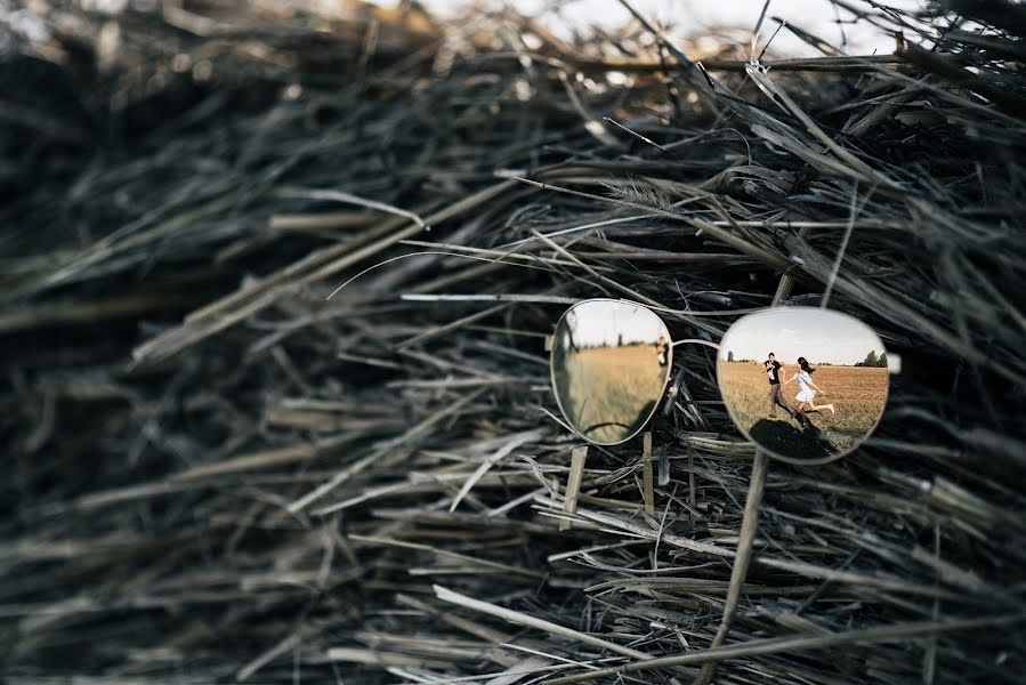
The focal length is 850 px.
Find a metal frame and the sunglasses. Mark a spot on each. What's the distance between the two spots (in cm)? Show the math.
Metal frame: at (720, 376), depth ≈ 30.5 cm
Sunglasses: at (757, 377), depth ≈ 29.6 cm
Offset in the image plane ≈ 1.1 cm
Depth offset = 30.5 - 29.6 = 0.9 cm
Total distance = √(offset in the image plane² + depth offset²) = √(1.1² + 0.9²) = 1.4 cm
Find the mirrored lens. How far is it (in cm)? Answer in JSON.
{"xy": [804, 380], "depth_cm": 29.3}
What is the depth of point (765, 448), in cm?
29.5
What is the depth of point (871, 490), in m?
0.290
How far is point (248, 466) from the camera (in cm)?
42.2
